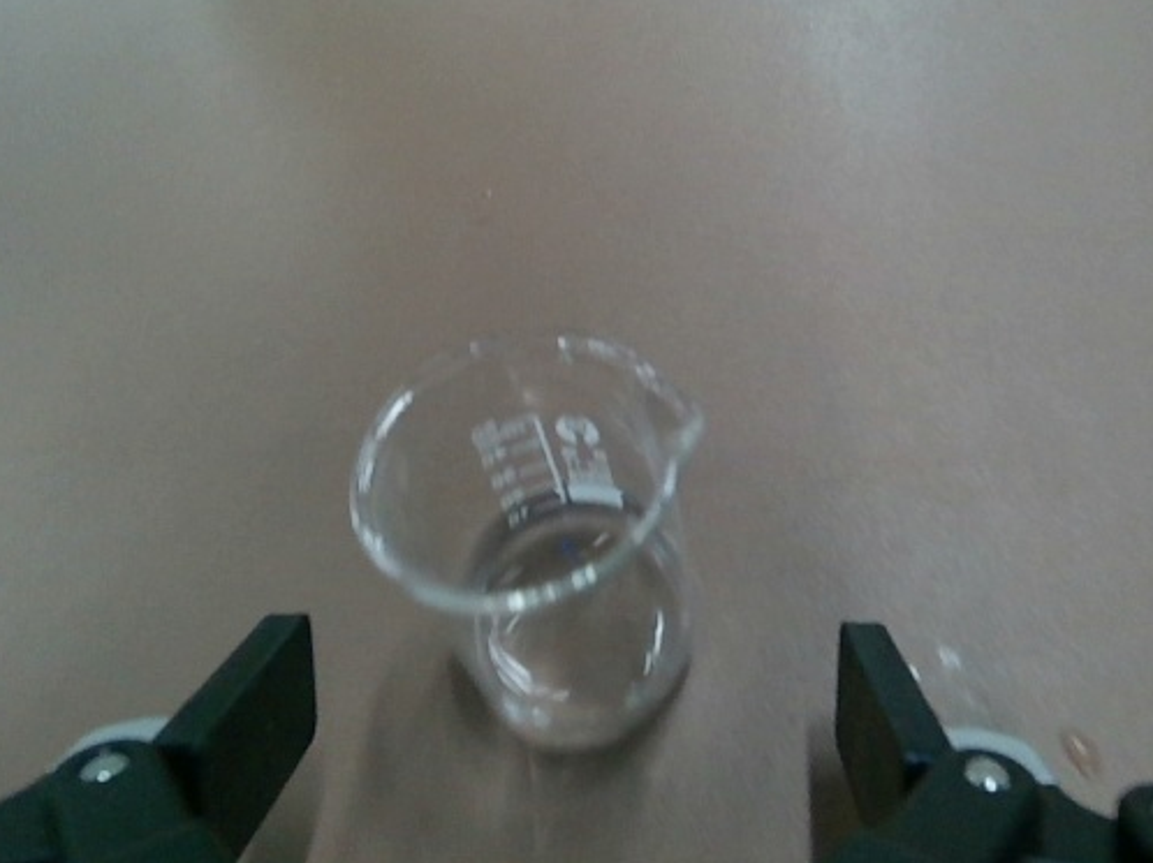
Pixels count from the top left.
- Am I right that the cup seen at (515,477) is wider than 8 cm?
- nope
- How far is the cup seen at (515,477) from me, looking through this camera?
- 19.6 cm
